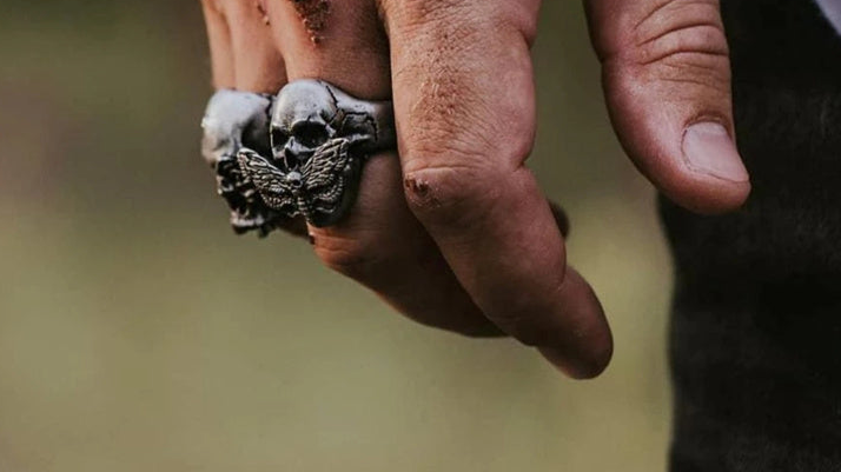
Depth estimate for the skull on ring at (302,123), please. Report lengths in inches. 11.4
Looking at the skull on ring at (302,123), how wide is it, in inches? 0.4
